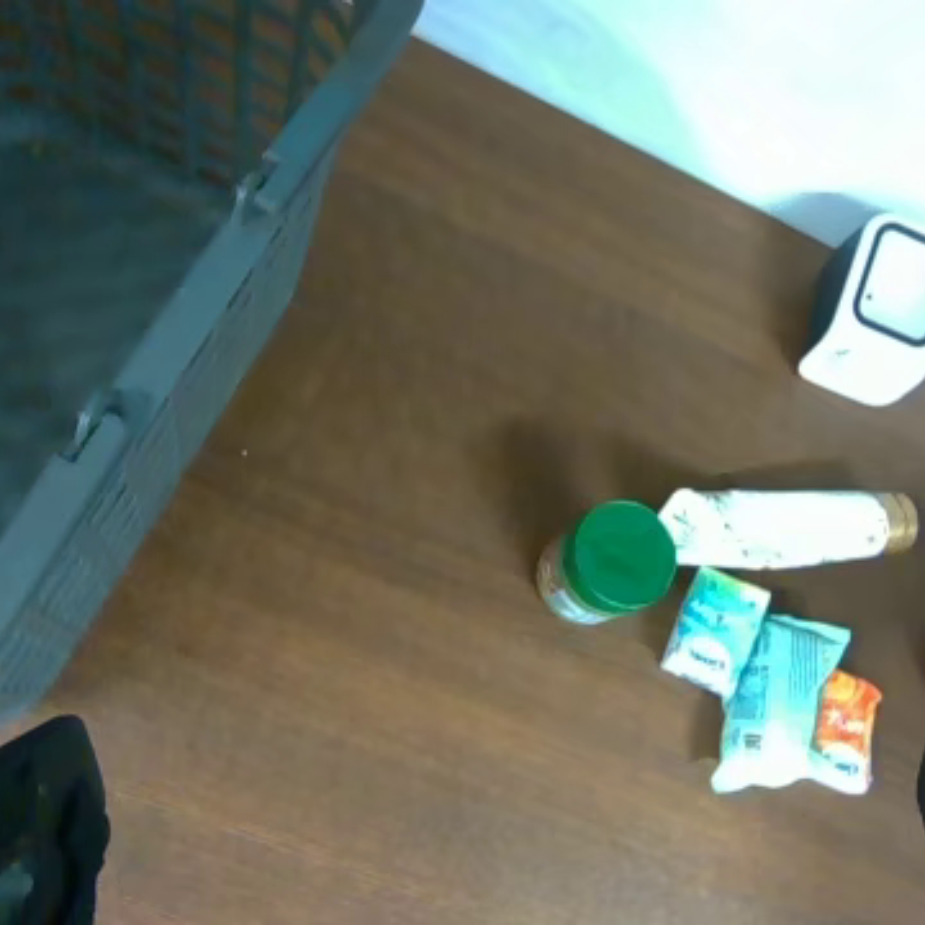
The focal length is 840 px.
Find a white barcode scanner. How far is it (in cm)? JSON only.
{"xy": [887, 283], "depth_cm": 64.2}
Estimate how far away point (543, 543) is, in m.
0.582
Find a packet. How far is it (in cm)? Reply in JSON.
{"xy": [774, 707], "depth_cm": 54.3}
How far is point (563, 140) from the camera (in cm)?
69.5
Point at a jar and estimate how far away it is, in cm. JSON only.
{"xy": [607, 563], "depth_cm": 50.1}
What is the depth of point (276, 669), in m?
0.511
